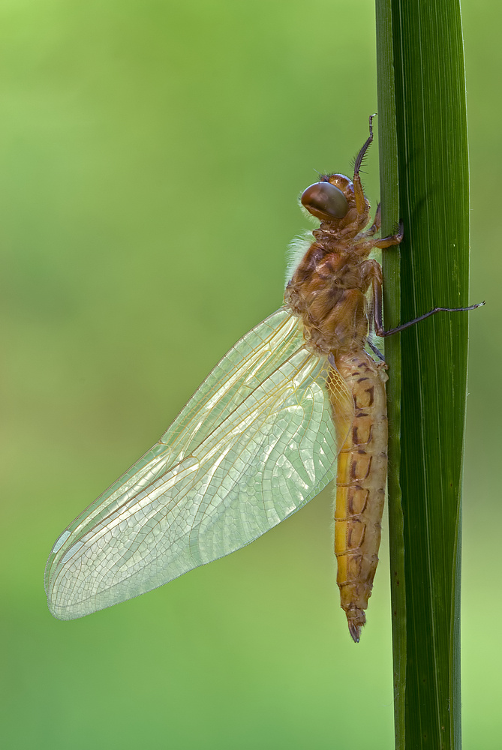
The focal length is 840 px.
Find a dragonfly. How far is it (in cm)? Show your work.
Location: (259, 434)
Edge pixels: (71, 618), (401, 228)
Size in the image = sqrt((401 - 71)^2 + (618 - 228)^2) = 511 px
Real size: about 4.7 cm
Distance = focal length * real size / size in the image = 840 * 4.7 / 511 = 7.7 cm
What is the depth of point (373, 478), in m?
0.071
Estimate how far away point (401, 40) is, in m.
0.053
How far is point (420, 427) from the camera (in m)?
0.056
